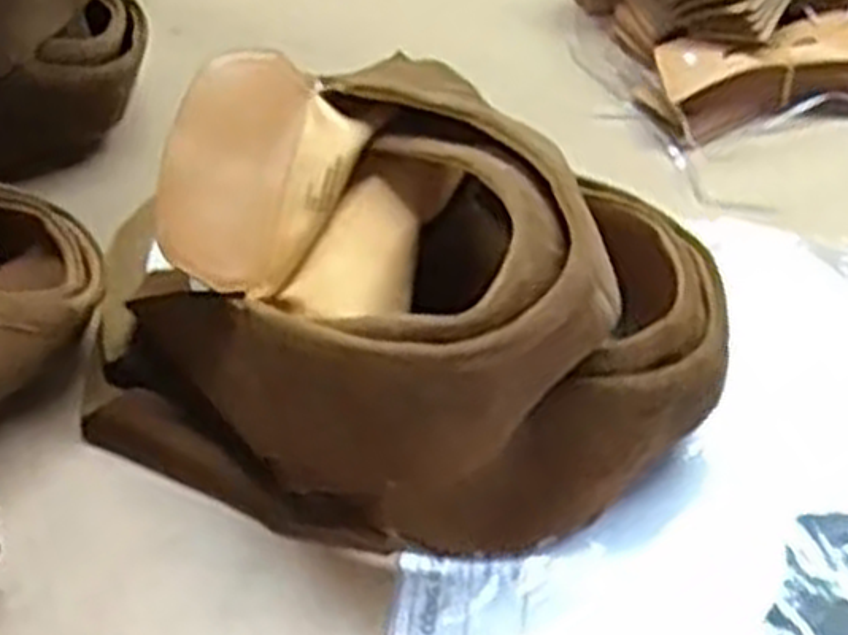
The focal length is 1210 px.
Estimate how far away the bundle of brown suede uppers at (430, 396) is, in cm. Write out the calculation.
Edge pixels: (97, 322), (730, 322)
Physical span ≈ 26.0 cm
Apparent span = 730 − 97 = 633 px
Depth = focal length × physical span ÷ apparent span = 1210 × 26.0 ÷ 633 = 49.7 cm
